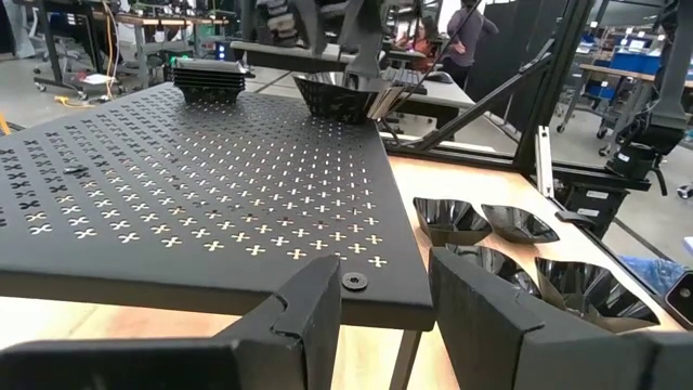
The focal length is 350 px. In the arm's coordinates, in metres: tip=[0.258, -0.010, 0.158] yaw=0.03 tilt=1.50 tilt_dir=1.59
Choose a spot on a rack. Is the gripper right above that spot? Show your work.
Rack: at (384, 315)
Going straight down, the gripper lands at: (370, 311)
Error right in the image ≈ 0.006 m
Error up in the image ≈ 0.003 m
Image right, in the arm's axes = (cos(yaw), sin(yaw)) = (cos(0.03), sin(0.03)) = (1.000, 0.030)
Image up, in the arm's axes = (-sin(yaw), cos(yaw)) = (-0.030, 1.000)
Move = error right * image right + error up * image up = 0.006 * (1.000, 0.030) + 0.003 * (-0.030, 1.000) = (0.006, 0.003) m
Goal = tip + move = (0.258, -0.010) + (0.006, 0.003) = (0.264, -0.007) m
Distance to move = sqrt(0.006^2 + 0.003^2) = 0.007 m
Lined up (within 0.02 m)? 0.007 < 0.02, so yes
